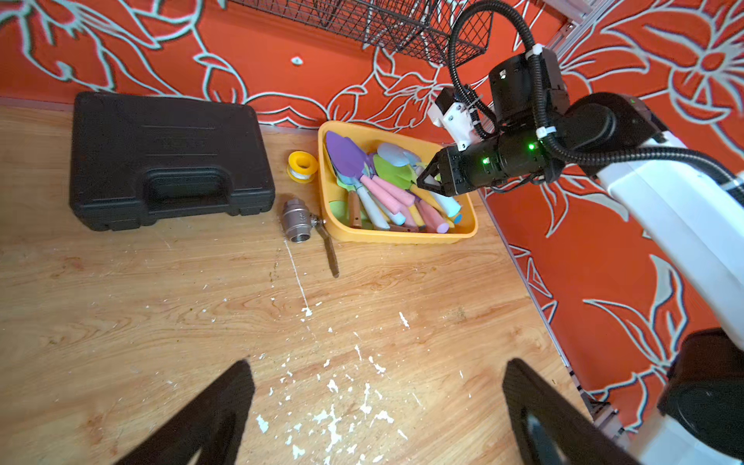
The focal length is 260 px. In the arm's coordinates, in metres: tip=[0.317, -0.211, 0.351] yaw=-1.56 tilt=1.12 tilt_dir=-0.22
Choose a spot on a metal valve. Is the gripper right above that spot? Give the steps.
Metal valve: at (298, 220)
Spot straight below the gripper: (271, 403)
Offset right in the picture ≈ -0.013 m (measured in the arm's xy plane; from this camera angle, the point appears right of the landing spot)
Offset up in the picture ≈ 0.240 m
Picture right, in the arm's axes = (cos(yaw), sin(yaw)) = (cos(-1.56), sin(-1.56)) = (0.011, -1.000)
Picture up, in the arm's axes = (-sin(yaw), cos(yaw)) = (1.000, 0.011)
Move = offset right × picture right + offset up × picture up = -0.013 × (0.011, -1.000) + 0.240 × (1.000, 0.011) = (0.240, 0.016) m
New position = tip + move = (0.317, -0.211) + (0.240, 0.016) = (0.557, -0.195) m
Length of the move = √(0.240² + 0.016²) = 0.241 m
Lined up (within 0.02 m)? 0.241 ≥ 0.02, so no
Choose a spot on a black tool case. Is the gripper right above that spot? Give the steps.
Black tool case: at (169, 157)
Spot straight below the gripper: (271, 403)
Offset right in the picture ≈ -0.205 m
Offset up in the picture ≈ 0.272 m
Picture right, in the arm's axes = (cos(yaw), sin(yaw)) = (cos(-1.56), sin(-1.56)) = (0.011, -1.000)
Picture up, in the arm's axes = (-sin(yaw), cos(yaw)) = (1.000, 0.011)
Move = offset right × picture right + offset up × picture up = -0.205 × (0.011, -1.000) + 0.272 × (1.000, 0.011) = (0.270, 0.208) m
New position = tip + move = (0.317, -0.211) + (0.270, 0.208) = (0.587, -0.003) m
Length of the move = √(0.270² + 0.208²) = 0.341 m
Lined up (within 0.02 m)? 0.341 ≥ 0.02, so no
